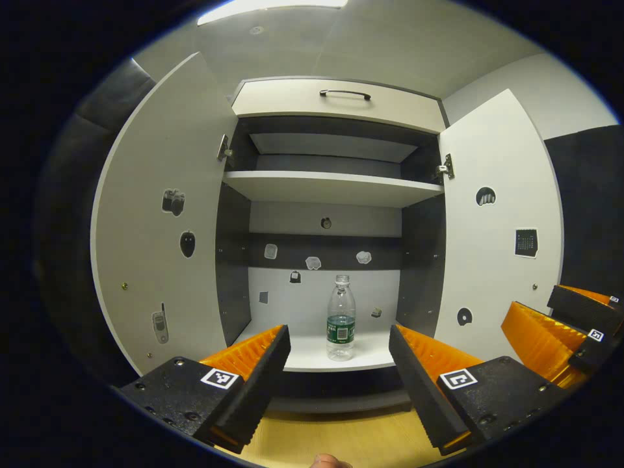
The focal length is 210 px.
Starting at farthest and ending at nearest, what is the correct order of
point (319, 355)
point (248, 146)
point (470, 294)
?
1. point (248, 146)
2. point (319, 355)
3. point (470, 294)

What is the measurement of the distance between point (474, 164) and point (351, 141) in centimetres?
33.9

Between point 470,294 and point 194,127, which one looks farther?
point 470,294

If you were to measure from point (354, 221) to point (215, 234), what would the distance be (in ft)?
1.379

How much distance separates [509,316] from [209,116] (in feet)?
1.888

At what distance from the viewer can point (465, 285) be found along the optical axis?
0.287 metres

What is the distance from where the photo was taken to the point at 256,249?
2.090 ft

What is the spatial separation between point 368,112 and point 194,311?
0.552m

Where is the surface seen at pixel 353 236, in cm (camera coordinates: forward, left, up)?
(63.1, -12.9, -0.8)

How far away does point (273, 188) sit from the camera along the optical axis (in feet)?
1.588

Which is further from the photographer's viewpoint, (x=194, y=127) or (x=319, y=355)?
(x=319, y=355)

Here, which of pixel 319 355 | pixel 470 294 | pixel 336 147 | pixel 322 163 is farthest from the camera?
pixel 322 163

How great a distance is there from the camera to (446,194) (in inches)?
14.60

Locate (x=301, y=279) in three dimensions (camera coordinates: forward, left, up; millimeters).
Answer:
(625, 33, -159)

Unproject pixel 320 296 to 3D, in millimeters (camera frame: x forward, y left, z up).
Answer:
(617, -22, -218)

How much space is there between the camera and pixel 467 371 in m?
0.053

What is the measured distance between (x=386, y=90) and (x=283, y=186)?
1.266 ft

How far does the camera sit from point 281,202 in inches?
25.37

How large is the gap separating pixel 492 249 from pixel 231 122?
55.0cm

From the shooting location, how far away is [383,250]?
62.2 centimetres

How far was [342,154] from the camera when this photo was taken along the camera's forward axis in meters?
0.619

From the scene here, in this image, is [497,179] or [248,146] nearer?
[497,179]

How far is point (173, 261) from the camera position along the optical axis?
0.227 metres
